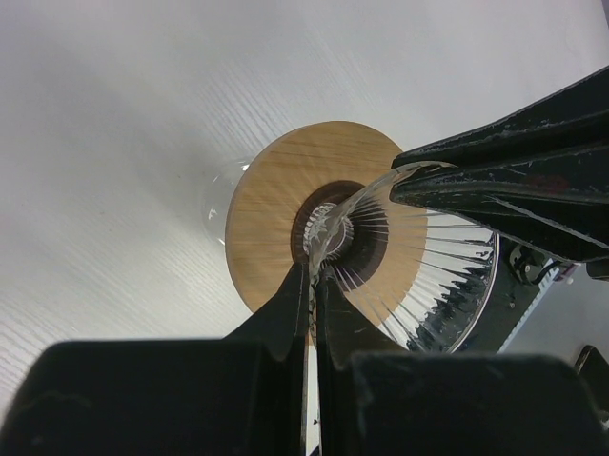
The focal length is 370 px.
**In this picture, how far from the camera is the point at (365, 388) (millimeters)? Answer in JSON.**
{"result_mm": 32}

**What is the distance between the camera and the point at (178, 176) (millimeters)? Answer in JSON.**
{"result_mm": 289}

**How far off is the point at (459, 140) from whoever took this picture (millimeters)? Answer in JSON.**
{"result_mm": 128}

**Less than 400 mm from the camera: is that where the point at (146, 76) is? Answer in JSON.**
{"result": true}

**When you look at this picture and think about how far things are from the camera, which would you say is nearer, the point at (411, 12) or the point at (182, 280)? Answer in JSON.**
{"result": "point at (182, 280)"}

